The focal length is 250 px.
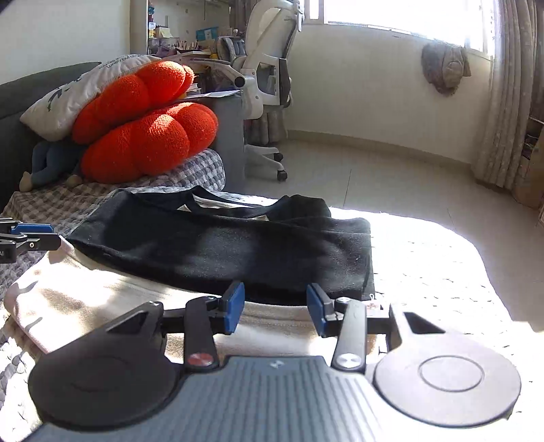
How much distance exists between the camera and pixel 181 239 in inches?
11.20

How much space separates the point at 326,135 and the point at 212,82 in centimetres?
119.3

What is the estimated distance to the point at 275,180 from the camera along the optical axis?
1.435 metres

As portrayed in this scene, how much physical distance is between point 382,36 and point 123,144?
2.050m

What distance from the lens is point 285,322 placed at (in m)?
0.187

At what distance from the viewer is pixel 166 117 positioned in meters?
0.473

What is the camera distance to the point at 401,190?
4.468ft

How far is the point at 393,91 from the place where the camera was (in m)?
1.665

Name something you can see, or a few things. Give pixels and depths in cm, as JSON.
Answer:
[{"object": "cream garment", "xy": [85, 299], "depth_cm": 19.3}, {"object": "black garment", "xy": [220, 248], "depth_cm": 26.9}, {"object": "white office chair", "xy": [268, 68], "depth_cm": 112.6}]

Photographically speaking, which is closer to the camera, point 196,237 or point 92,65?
point 196,237

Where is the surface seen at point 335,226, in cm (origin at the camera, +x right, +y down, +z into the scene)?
(7.1, 0.1, 28.7)

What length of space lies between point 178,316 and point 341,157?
6.104 ft

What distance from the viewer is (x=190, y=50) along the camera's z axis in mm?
1021

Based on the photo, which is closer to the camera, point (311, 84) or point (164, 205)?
point (164, 205)

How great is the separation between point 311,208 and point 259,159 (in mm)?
1209

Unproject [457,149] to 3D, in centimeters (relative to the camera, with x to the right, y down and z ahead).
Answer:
(154.4, -64.2, 165.2)

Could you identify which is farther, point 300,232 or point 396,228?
point 396,228

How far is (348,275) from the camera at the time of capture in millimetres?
220
